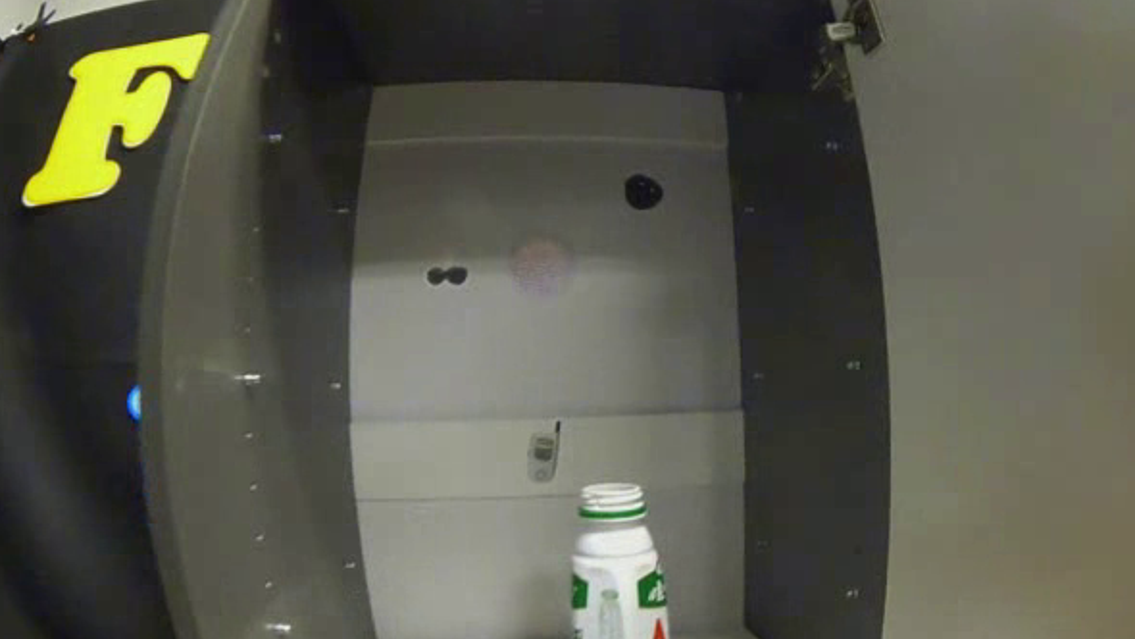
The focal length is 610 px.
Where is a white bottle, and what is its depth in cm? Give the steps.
Position in the image: (620, 620)
Opposite edges: (574, 622), (669, 620)
Span in pixels = sqrt((669 - 574)^2 + (622 - 620)^2) = 95 px
True span ≈ 5.4 cm
Distance from the camera = focal length * true span / span in pixels = 610 * 5.4 / 95 = 34.7 cm
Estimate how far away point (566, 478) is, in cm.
52.8
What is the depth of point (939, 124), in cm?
23.1
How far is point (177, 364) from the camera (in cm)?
21.5
